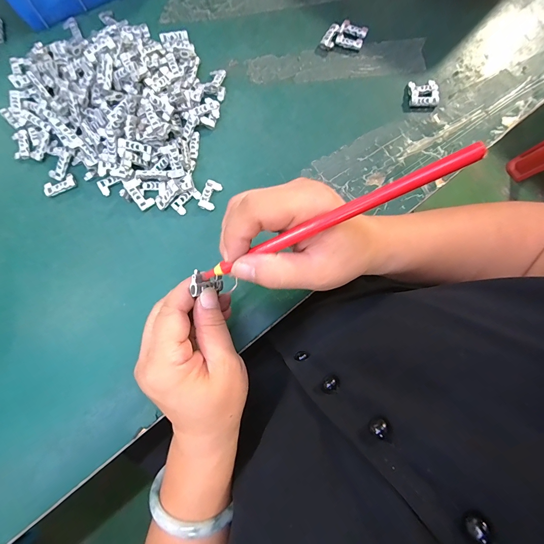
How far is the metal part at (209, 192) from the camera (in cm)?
30.3
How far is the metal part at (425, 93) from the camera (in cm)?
32.5
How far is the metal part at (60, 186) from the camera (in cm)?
30.3
